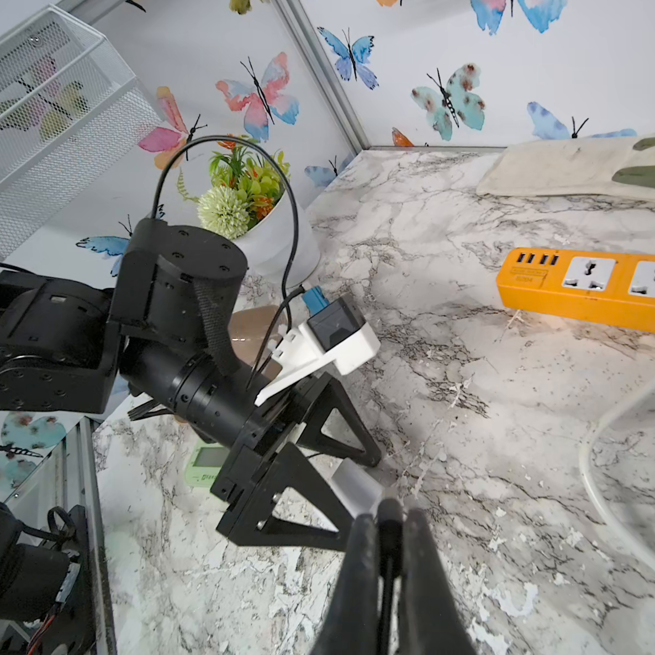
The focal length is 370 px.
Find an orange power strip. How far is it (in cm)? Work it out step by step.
Position in the image: (640, 291)
Edges: (601, 323), (607, 253)
Size in the image = √((607 - 601)² + (323 - 253)²) = 70 px
Actual size ≈ 5.6 cm
Depth = focal length × actual size / size in the image = 370 × 5.6 / 70 = 29.6 cm
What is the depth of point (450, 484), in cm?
29.9
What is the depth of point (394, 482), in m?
0.323
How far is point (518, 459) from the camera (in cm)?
28.7
